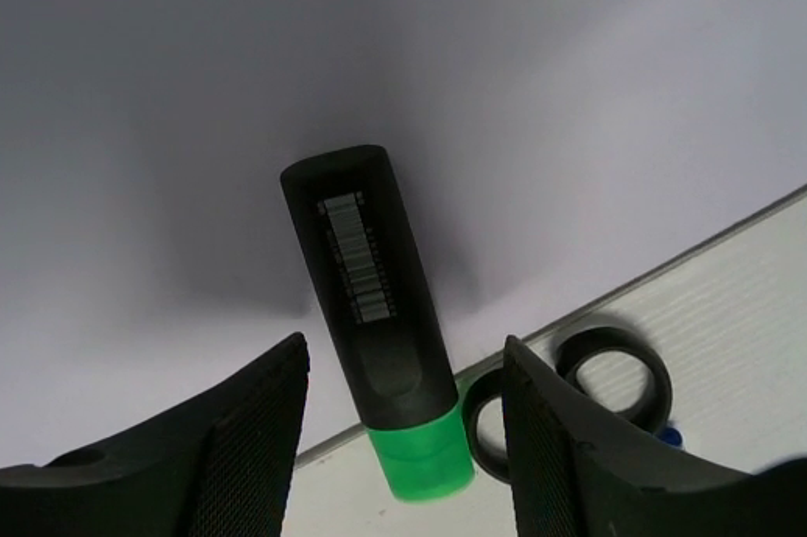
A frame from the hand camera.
Question: Locate the green-capped black marker and estimate the distance from the camera (centimetres). (Use skip if it's out of view.)
Answer: (382,333), 15 cm

Question: Which way should the end effector shift to line up with the black scissors handles @ (609,379), left or right? (Use skip if it's out of view.)
Answer: Right.

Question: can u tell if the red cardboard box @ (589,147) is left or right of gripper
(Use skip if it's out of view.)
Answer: skip

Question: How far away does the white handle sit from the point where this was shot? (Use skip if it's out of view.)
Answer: skip

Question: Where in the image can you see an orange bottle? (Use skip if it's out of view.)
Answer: skip

